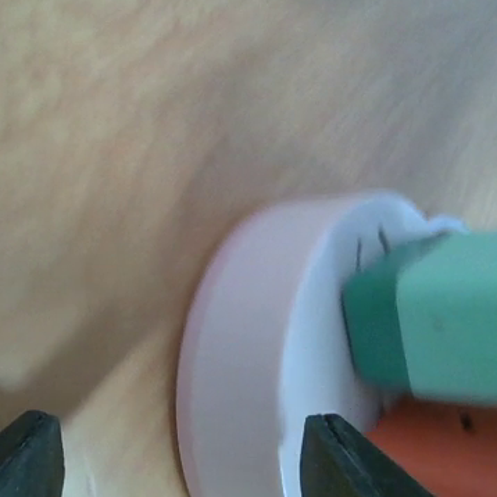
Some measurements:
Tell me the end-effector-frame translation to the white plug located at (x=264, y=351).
16 millimetres to the right, 7 millimetres up, 17 millimetres forward.
